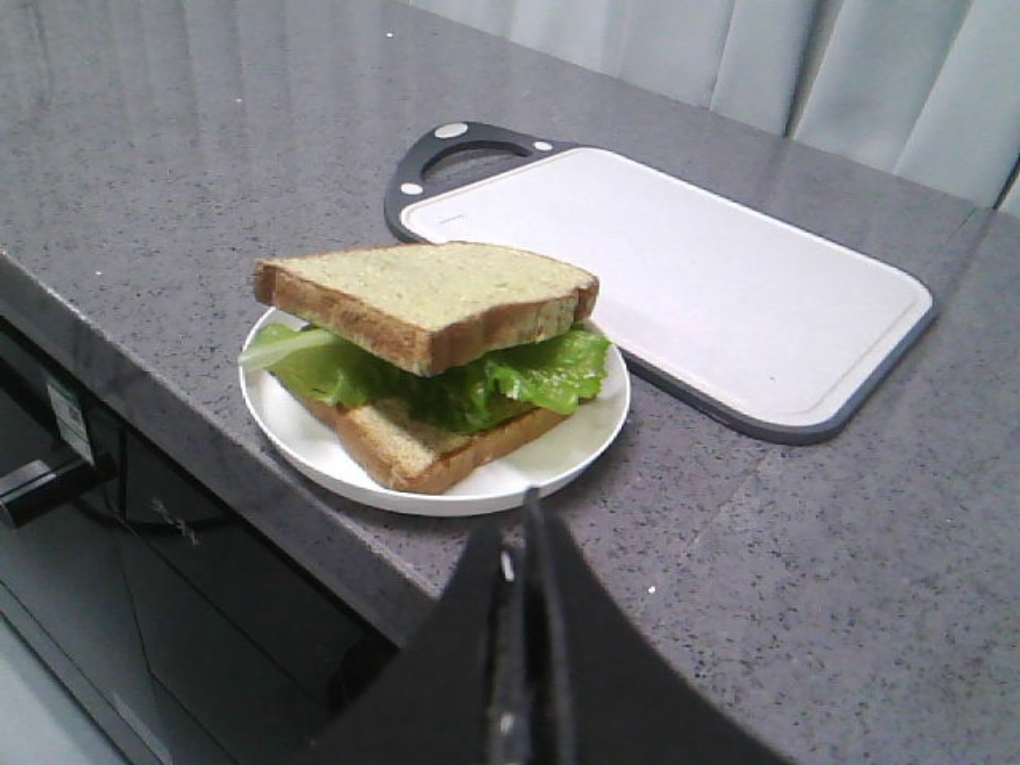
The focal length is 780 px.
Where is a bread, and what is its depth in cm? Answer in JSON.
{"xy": [498, 295], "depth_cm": 33.6}
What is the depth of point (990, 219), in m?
0.670
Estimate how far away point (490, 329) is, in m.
0.318
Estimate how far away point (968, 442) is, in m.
0.413
